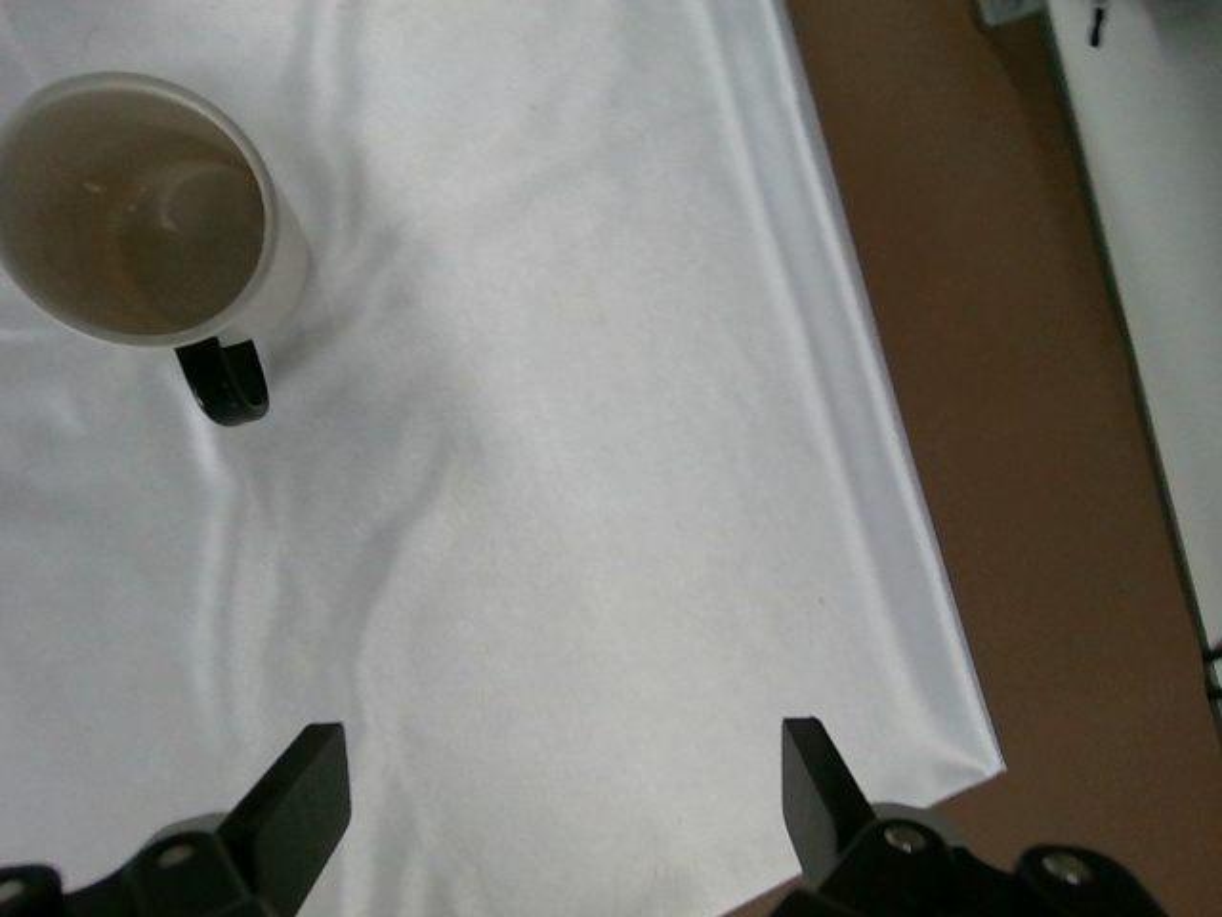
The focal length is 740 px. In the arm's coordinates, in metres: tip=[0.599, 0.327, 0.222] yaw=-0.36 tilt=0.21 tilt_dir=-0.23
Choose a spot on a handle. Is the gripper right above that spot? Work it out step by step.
Handle: at (226, 383)
Going straight down, the gripper lands at: (499, 541)
Offset right in the image ≈ -0.112 m
Offset up in the image ≈ 0.083 m
Image right, in the arm's axes = (cos(yaw), sin(yaw)) = (cos(-0.36), sin(-0.36)) = (0.936, -0.352)
Image up, in the arm's axes = (-sin(yaw), cos(yaw)) = (0.352, 0.936)
Move = offset right × image right + offset up × image up = -0.112 × (0.936, -0.352) + 0.083 × (0.352, 0.936) = (-0.076, 0.117) m
Target = tip + move = (0.599, 0.327) + (-0.076, 0.117) = (0.523, 0.444) m
Length of the move = √((-0.076)² + 0.117²) = 0.140 m
Lined up (within 0.02 m)? 0.140 ≥ 0.02, so no
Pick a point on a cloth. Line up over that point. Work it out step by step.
Cloth: at (566, 516)
Going straight down, the gripper lands at: (499, 541)
Offset right in the image ≈ 0.035 m
Offset up in the image ≈ 0.012 m
Image right, in the arm's axes = (cos(yaw), sin(yaw)) = (cos(-0.36), sin(-0.36)) = (0.936, -0.352)
Image up, in the arm's axes = (-sin(yaw), cos(yaw)) = (0.352, 0.936)
Move = offset right × image right + offset up × image up = 0.035 × (0.936, -0.352) + 0.012 × (0.352, 0.936) = (0.037, -0.001) m
Target = tip + move = (0.599, 0.327) + (0.037, -0.001) = (0.636, 0.326) m
Length of the move = √(0.037² + (-0.001)²) = 0.037 m
Lined up before the move (within 0.02 m)? 0.037 ≥ 0.02, so no
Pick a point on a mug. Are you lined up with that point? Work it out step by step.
Mug: at (149, 234)
Going straight down, the gripper lands at: (499, 541)
Offset right in the image ≈ -0.152 m
Offset up in the image ≈ 0.150 m
Image right, in the arm's axes = (cos(yaw), sin(yaw)) = (cos(-0.36), sin(-0.36)) = (0.936, -0.352)
Image up, in the arm's axes = (-sin(yaw), cos(yaw)) = (0.352, 0.936)
Move = offset right × image right + offset up × image up = -0.152 × (0.936, -0.352) + 0.150 × (0.352, 0.936) = (-0.089, 0.194) m
Target = tip + move = (0.599, 0.327) + (-0.089, 0.194) = (0.510, 0.521) m
Length of the move = √((-0.089)² + 0.194²) = 0.213 m
Lined up (within 0.02 m)? 0.213 ≥ 0.02, so no
